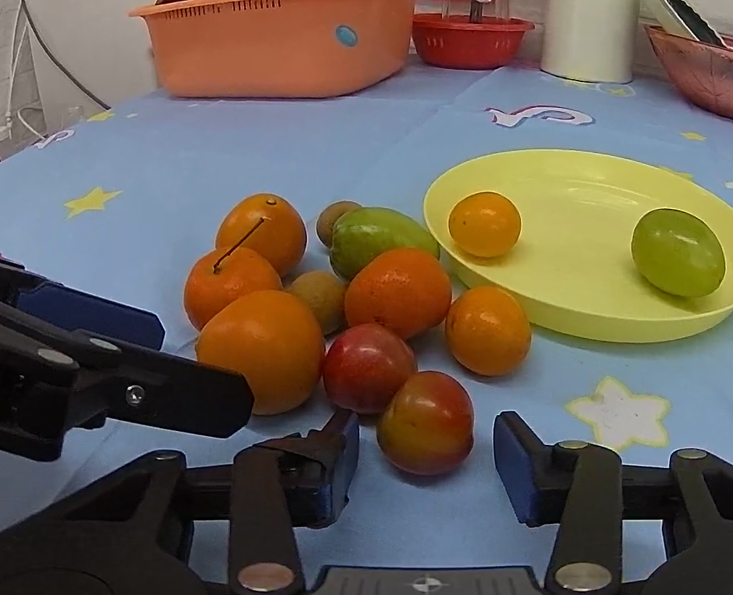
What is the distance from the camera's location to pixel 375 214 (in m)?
0.225

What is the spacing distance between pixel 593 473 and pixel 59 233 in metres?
0.347

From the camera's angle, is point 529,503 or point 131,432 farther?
point 131,432

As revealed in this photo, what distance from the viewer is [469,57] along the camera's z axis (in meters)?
0.637

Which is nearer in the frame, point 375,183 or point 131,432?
point 131,432

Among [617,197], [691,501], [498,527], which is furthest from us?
[617,197]

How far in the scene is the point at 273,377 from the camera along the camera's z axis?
6.54 inches

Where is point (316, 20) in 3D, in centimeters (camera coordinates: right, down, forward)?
(-5.3, -26.0, 46.5)

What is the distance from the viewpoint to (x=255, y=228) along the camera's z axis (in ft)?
0.747

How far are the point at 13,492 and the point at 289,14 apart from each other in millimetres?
459

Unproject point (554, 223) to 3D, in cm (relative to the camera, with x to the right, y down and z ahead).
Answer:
(10.3, -4.1, 28.5)

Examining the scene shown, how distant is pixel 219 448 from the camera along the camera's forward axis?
0.171m

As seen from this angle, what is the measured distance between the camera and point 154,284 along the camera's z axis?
0.845 ft

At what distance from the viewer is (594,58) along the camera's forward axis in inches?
23.59

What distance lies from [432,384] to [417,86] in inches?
19.11

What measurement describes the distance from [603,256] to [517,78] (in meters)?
0.436

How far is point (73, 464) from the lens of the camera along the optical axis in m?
0.166

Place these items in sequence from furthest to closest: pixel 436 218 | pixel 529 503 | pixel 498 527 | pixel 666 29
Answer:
pixel 666 29, pixel 436 218, pixel 498 527, pixel 529 503

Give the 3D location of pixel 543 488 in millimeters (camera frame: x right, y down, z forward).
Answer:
(31, 34, 88)

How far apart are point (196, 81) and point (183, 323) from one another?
1.410 ft

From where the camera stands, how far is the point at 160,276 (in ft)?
0.865

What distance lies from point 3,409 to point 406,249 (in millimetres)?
152

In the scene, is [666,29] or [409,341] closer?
[409,341]
